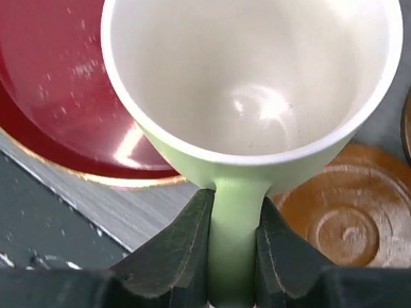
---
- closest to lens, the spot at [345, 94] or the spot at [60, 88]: spot at [345, 94]
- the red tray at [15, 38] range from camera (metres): 0.308
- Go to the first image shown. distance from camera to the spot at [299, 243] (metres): 0.096
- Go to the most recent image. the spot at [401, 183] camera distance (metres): 0.224
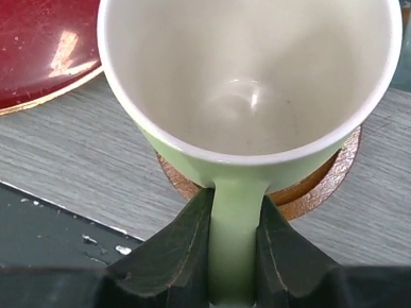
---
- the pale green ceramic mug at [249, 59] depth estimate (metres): 0.169
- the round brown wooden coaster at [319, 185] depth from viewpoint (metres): 0.210
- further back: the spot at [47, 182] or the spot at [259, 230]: spot at [47, 182]
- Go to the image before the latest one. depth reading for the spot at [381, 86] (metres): 0.100
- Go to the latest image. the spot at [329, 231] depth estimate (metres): 0.225
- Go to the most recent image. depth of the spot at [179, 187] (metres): 0.221
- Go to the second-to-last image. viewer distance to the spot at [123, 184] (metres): 0.252
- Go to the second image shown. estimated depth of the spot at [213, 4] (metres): 0.145
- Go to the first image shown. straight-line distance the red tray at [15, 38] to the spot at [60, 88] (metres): 0.054
